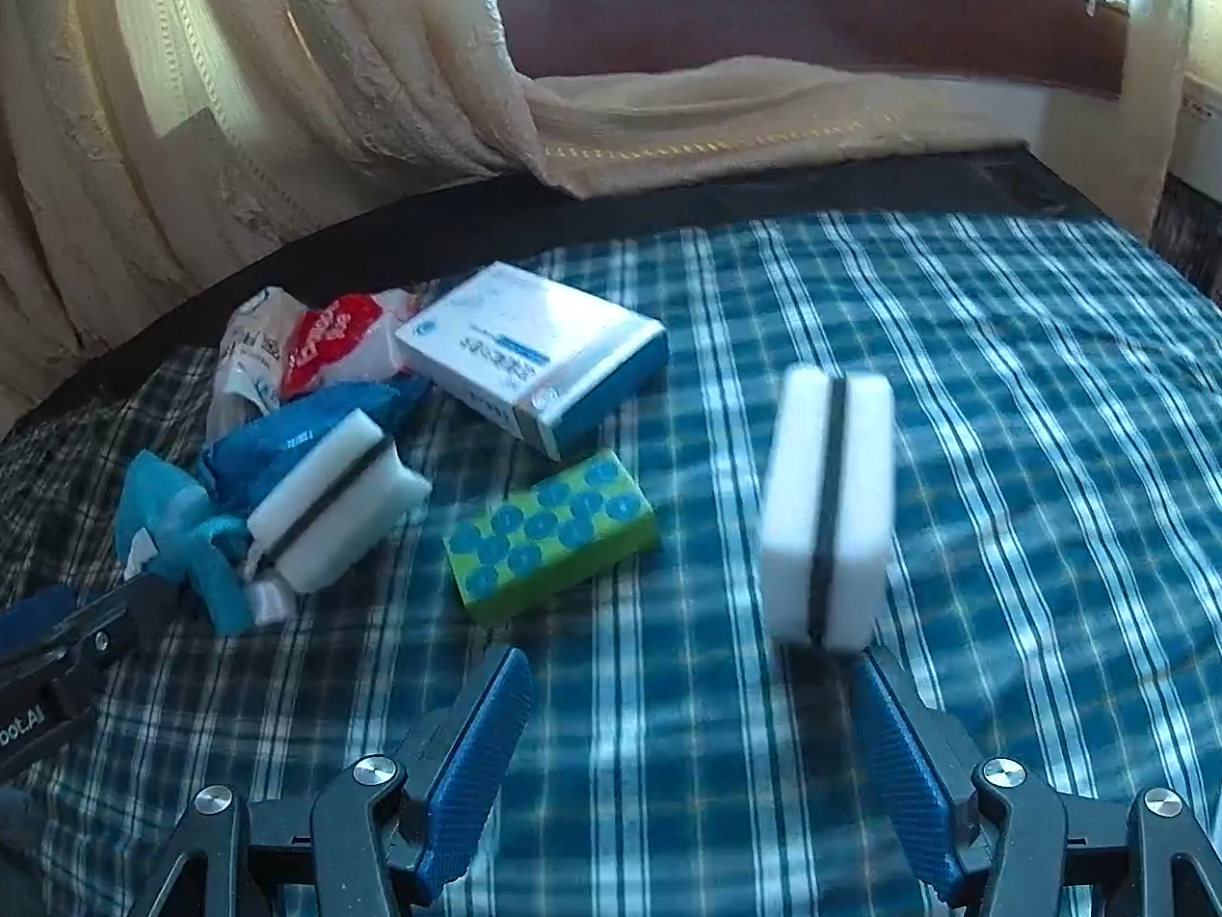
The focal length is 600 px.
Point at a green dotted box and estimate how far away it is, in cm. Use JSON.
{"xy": [555, 533], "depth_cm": 16.4}
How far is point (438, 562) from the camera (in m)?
0.179
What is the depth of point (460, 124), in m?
0.284
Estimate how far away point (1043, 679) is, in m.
0.131
